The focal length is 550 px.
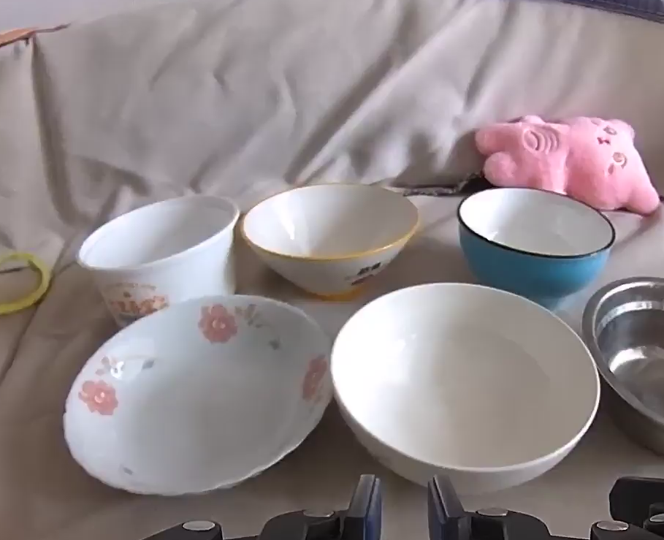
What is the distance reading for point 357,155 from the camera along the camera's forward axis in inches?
26.89

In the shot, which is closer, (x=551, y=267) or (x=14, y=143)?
(x=551, y=267)

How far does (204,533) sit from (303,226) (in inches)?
17.40

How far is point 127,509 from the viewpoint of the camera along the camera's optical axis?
0.998 feet

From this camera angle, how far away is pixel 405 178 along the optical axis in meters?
0.71

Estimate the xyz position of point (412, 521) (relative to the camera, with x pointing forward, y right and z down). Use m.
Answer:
(0.287, 0.044, 0.142)

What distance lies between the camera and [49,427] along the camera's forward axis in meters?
0.38

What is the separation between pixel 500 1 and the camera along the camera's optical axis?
64.4 centimetres

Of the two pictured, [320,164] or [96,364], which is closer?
[96,364]

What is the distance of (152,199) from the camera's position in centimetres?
68.0

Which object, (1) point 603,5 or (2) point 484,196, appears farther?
(1) point 603,5

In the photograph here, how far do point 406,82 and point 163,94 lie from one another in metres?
0.30

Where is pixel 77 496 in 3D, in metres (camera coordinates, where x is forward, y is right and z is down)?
(0.317, -0.175, 0.142)

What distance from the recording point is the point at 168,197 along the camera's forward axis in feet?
2.24

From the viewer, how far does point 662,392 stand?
35.4cm

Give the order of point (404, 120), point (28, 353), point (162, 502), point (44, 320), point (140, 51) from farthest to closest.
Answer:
1. point (404, 120)
2. point (140, 51)
3. point (44, 320)
4. point (28, 353)
5. point (162, 502)

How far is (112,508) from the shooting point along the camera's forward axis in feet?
1.00

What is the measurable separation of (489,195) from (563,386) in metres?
0.23

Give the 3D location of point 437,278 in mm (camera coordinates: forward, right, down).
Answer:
(502, 97, 7)

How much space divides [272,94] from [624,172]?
0.45 metres

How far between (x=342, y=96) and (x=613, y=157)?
1.139 feet

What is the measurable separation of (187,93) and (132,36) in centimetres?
10.5

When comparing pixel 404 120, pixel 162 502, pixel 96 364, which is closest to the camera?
pixel 162 502
